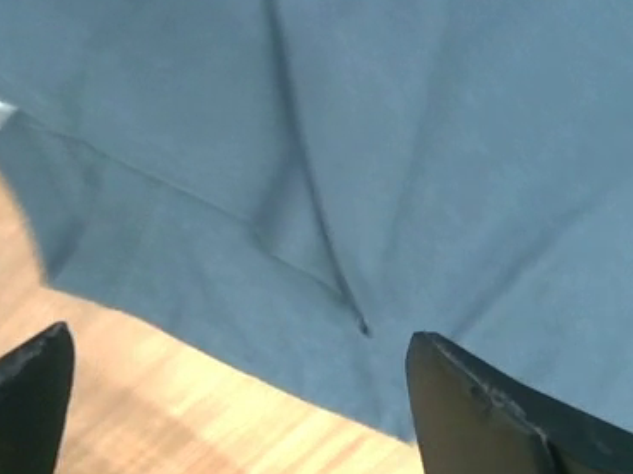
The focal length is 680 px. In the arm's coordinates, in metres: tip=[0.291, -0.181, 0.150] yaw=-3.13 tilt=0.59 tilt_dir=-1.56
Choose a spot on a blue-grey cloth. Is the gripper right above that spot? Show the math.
Blue-grey cloth: pixel (352, 93)
Going straight down, the gripper lands at: (247, 205)
Offset right in the picture ≈ 0.041 m
Offset up in the picture ≈ 0.046 m
Picture right, in the arm's axes = (cos(yaw), sin(yaw)) = (cos(-3.13), sin(-3.13)) = (-1.000, -0.012)
Picture up, in the arm's axes = (-sin(yaw), cos(yaw)) = (0.012, -1.000)
Move = offset right × picture right + offset up × picture up = 0.041 × (-1.000, -0.012) + 0.046 × (0.012, -1.000) = (-0.040, -0.046) m
New position = tip + move = (0.291, -0.181) + (-0.040, -0.046) = (0.251, -0.227) m
Distance to move = √((-0.040)² + (-0.046)²) = 0.061 m
Lined up (within 0.02 m)? 0.061 ≥ 0.02, so no
